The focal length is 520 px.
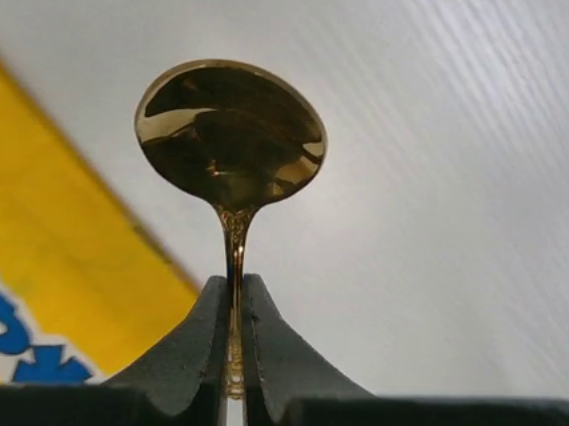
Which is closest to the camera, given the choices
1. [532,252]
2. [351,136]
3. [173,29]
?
[173,29]

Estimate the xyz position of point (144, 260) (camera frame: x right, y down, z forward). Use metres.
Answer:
(-0.076, 0.026, 0.278)

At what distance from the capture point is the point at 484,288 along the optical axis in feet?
0.918

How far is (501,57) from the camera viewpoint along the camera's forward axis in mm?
223

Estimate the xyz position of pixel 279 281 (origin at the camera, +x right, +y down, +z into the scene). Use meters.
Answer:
(-0.003, 0.037, 0.283)

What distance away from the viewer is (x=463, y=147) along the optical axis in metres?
0.243

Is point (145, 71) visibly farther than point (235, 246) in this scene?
Yes

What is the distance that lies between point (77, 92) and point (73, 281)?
0.111 meters

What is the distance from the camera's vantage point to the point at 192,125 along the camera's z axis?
0.124m

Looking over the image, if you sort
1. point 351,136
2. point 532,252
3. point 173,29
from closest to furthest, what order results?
point 173,29 → point 351,136 → point 532,252

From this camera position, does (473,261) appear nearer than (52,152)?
No

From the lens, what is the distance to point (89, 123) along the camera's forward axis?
0.797ft

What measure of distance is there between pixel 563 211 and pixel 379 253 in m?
0.088

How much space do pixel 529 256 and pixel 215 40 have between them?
0.610ft

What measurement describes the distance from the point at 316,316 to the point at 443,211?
9.0 cm

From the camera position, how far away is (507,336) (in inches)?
11.61

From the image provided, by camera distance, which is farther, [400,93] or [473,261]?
[473,261]

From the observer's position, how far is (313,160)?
0.130m

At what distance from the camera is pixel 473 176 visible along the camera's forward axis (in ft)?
0.818

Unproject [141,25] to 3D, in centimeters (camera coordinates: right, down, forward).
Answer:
(-6.1, -8.1, 22.0)

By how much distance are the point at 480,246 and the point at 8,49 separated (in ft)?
0.800

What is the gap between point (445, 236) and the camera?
10.45 inches

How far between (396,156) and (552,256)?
0.098m
